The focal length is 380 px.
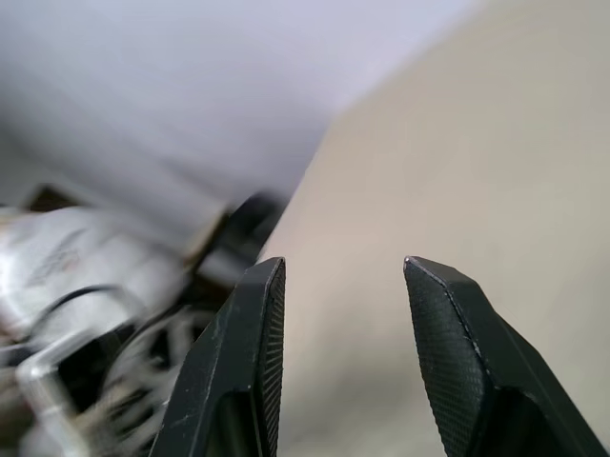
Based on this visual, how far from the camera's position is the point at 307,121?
937 millimetres

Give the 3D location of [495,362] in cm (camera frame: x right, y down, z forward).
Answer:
(3.2, 2.1, 6.1)

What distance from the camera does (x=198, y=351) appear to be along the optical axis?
6.5cm

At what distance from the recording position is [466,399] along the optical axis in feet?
0.22

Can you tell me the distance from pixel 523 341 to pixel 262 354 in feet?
0.15

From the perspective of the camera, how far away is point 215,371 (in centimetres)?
6.0

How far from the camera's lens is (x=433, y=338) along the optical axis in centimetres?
8.1

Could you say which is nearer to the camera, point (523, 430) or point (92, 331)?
point (523, 430)

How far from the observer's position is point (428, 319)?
0.275 ft

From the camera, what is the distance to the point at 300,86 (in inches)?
33.45

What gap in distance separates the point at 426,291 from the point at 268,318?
1.46 inches

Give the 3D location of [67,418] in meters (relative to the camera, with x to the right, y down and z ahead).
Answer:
(-0.137, 0.110, 0.219)

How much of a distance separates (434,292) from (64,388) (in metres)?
0.23

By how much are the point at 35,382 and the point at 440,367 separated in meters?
0.23

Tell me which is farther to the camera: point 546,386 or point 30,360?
point 30,360

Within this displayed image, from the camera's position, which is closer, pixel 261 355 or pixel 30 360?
pixel 261 355

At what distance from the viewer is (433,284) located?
0.08 m

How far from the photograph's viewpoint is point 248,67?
85.2 cm

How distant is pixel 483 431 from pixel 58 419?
24.4 cm

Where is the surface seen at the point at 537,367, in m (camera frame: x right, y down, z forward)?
(0.039, 0.023, 0.061)

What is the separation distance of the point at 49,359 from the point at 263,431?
220mm
